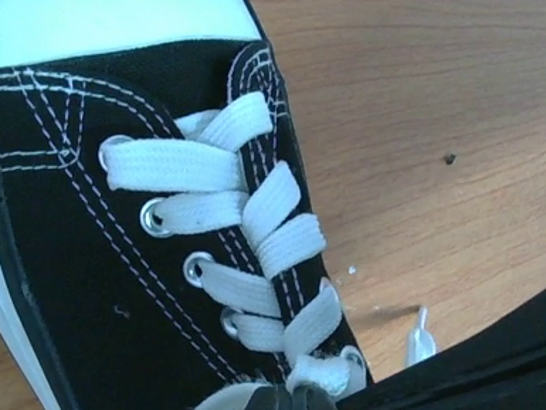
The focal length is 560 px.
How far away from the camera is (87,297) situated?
0.412 ft

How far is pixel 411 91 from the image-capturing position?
0.762 ft

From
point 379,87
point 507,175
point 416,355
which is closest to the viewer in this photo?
point 416,355

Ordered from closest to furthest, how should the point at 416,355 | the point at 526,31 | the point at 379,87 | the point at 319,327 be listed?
the point at 319,327 → the point at 416,355 → the point at 379,87 → the point at 526,31

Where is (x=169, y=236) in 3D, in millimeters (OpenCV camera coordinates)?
(-24, 7, 132)

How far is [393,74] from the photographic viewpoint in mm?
229

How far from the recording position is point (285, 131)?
0.487ft

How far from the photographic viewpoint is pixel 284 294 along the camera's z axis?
0.122 m

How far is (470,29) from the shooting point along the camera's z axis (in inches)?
10.24

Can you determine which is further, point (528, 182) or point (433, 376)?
point (528, 182)

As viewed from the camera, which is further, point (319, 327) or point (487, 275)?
point (487, 275)

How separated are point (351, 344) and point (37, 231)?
7.5cm

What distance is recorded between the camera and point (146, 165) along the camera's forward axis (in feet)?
0.398

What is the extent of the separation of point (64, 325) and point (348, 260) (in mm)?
105

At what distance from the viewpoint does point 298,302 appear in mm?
122

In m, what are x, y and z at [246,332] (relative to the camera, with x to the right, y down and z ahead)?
(-0.006, 0.029, 0.126)

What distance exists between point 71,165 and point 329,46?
0.123 metres

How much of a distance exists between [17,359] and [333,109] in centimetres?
13.6

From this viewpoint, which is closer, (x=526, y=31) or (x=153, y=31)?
(x=153, y=31)

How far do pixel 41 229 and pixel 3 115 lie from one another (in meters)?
0.026

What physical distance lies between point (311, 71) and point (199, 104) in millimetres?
84

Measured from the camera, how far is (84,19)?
0.129m

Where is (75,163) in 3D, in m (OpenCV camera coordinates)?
(-0.044, -0.009, 0.127)
